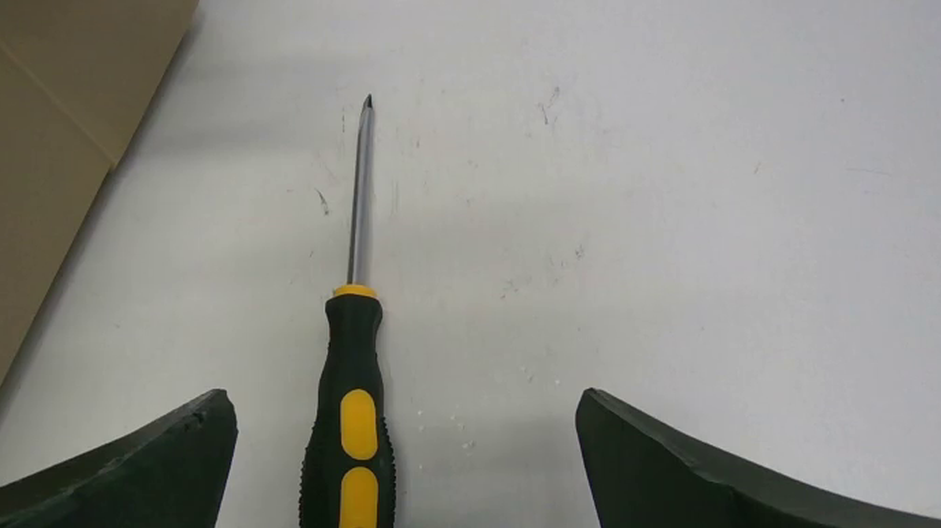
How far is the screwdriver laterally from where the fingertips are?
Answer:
Left 1.8 cm
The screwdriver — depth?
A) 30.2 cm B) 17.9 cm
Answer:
B
